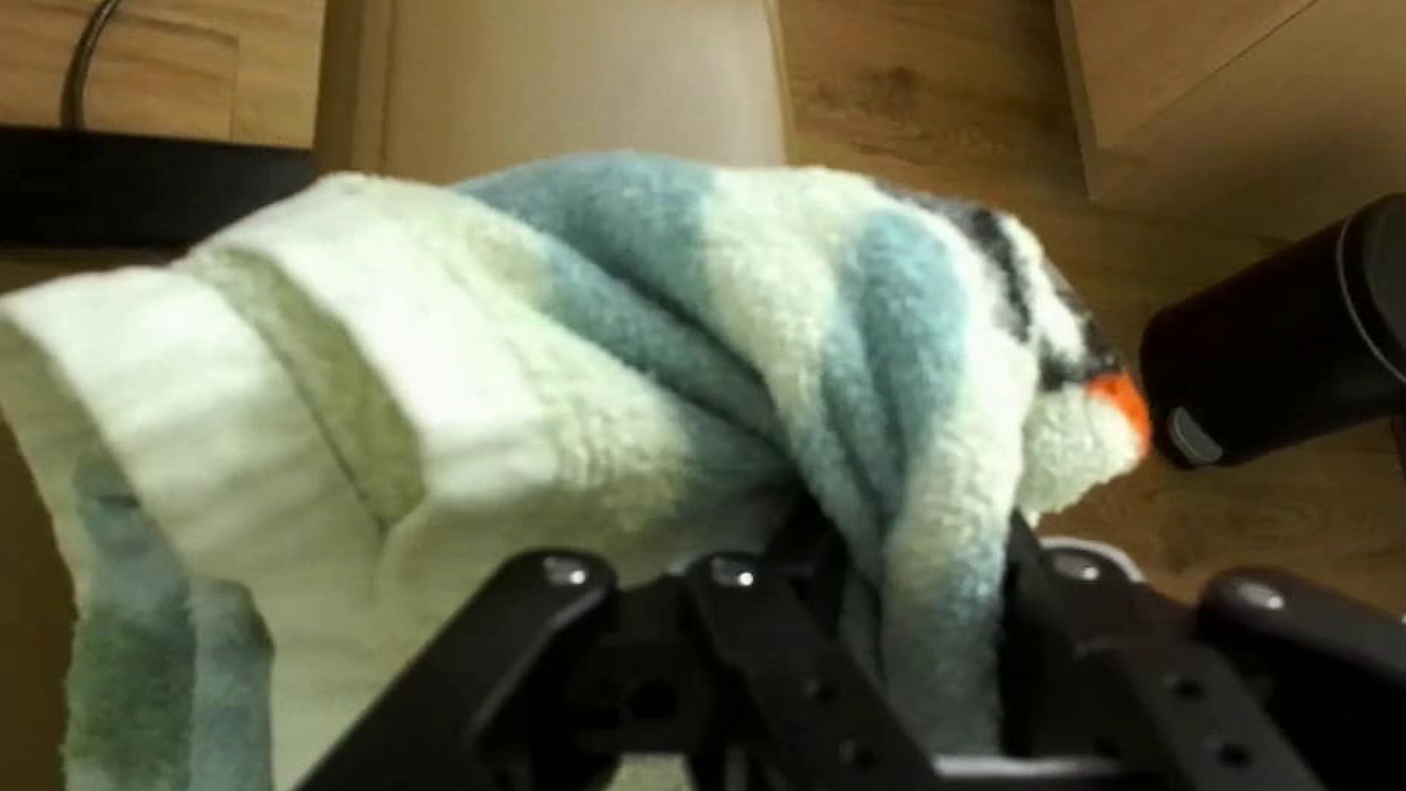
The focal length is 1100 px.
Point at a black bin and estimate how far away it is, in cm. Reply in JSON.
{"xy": [1357, 327], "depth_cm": 105.3}
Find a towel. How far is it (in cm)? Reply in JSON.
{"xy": [563, 354], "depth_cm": 14.7}
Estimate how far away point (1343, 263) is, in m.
1.068
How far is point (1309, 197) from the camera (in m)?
1.351
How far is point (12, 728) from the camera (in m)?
0.339
